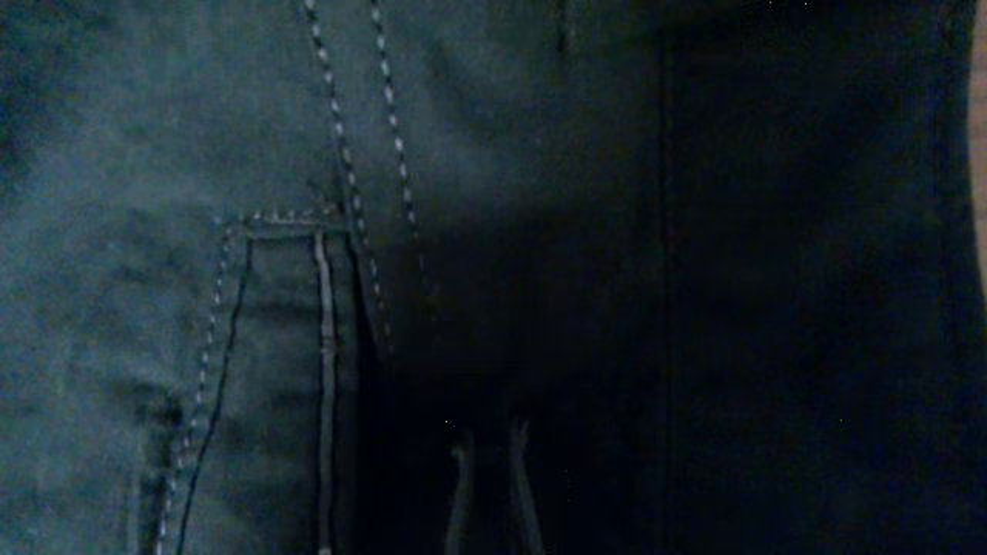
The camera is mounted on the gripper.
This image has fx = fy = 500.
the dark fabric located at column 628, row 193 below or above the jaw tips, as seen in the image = above
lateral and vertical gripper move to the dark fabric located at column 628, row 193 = 0.023 m right and 0.049 m up
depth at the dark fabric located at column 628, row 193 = 0.082 m
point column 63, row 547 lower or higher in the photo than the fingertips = lower
